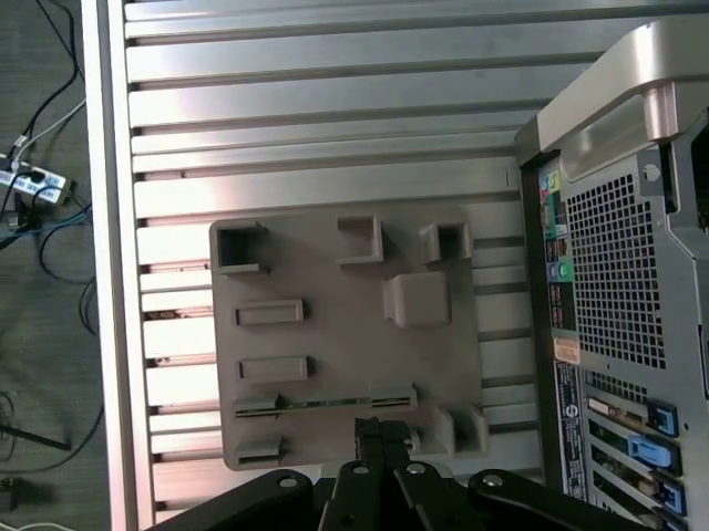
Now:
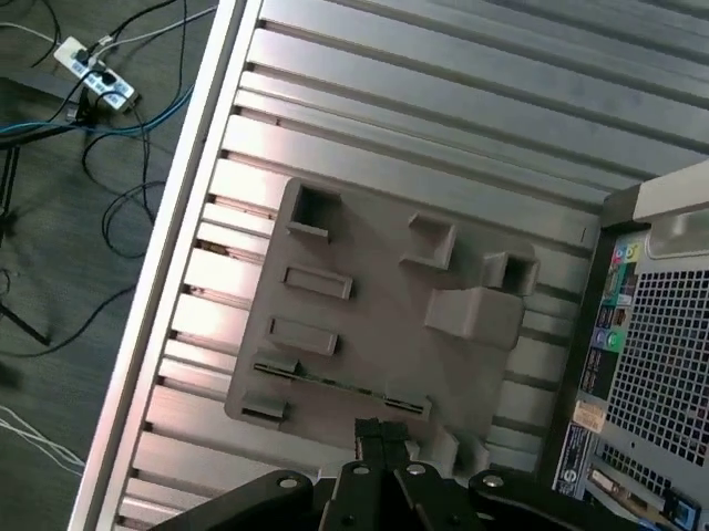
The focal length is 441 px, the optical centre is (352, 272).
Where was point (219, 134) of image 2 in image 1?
[130, 205]
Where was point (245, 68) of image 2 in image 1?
[132, 134]
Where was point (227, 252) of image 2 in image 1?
[178, 314]
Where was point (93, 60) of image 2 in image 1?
[16, 164]
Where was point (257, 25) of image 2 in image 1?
[130, 90]
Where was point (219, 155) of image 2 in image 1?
[137, 225]
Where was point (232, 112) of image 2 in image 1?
[134, 180]
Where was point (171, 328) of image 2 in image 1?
[149, 404]
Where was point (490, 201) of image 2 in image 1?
[408, 179]
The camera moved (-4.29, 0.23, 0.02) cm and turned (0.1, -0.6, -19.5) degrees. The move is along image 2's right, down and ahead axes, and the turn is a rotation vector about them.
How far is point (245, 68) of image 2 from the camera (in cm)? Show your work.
Match in image 1: (132, 134)
Lens distortion: small
Corrected for the turn = (132, 134) rotated by (-0.1, 0.6, 19.5) degrees = (196, 71)
Disparity in x = 196 - 245 = -49 px
Pixels from centre = 196 - 352 = -156 px
Depth = (focal length * move right - pixels from centre * move ahead) / disparity = (441 * (-4.29) - (-156) * 0.02) / (-49) = (-1891.89 - (-3.12)) / (-49) = -1888.77 / (-49) = 38.5 cm
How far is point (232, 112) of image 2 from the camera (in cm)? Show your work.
Match in image 1: (134, 180)
Lens distortion: small
Corrected for the turn = (134, 180) rotated by (-0.1, 0.6, 19.5) degrees = (182, 115)
Disparity in x = 182 - 232 = -50 px
Pixels from centre = 182 - 352 = -170 px
Depth = (focal length * move right - pixels from centre * move ahead) / disparity = (441 * (-4.29) - (-170) * 0.02) / (-50) = (-1891.89 - (-3.4)) / (-50) = -1888.49 / (-50) = 37.8 cm
